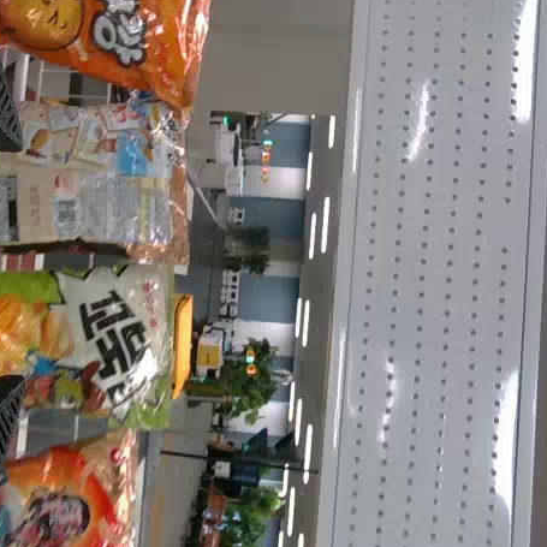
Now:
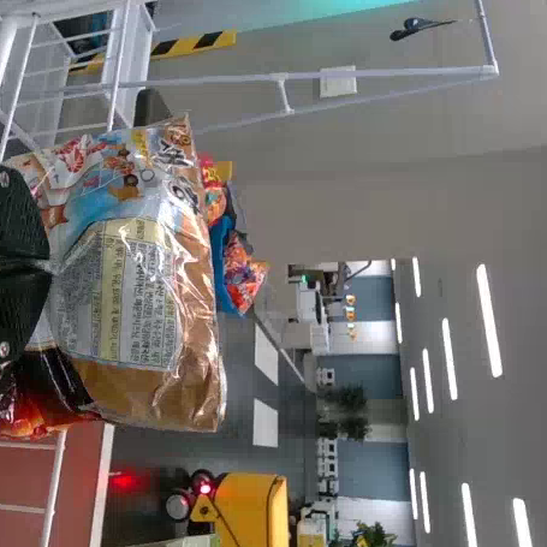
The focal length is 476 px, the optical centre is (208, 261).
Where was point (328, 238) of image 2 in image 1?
[250, 90]
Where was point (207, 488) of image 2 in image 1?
hidden
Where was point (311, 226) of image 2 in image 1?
[236, 78]
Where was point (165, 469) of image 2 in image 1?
hidden
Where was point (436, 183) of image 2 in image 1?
[347, 52]
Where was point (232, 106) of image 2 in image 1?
out of view
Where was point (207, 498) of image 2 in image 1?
hidden
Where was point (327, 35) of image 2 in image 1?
out of view
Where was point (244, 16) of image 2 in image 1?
out of view
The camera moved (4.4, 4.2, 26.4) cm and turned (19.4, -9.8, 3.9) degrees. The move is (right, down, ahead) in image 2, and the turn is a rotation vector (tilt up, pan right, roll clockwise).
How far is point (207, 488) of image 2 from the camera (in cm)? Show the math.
Same point in image 1: hidden, so can't triangulate
Depth by eye ≈ 294.4 cm
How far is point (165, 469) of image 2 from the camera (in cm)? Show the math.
Same point in image 1: hidden, so can't triangulate
Depth by eye ≈ 296.1 cm
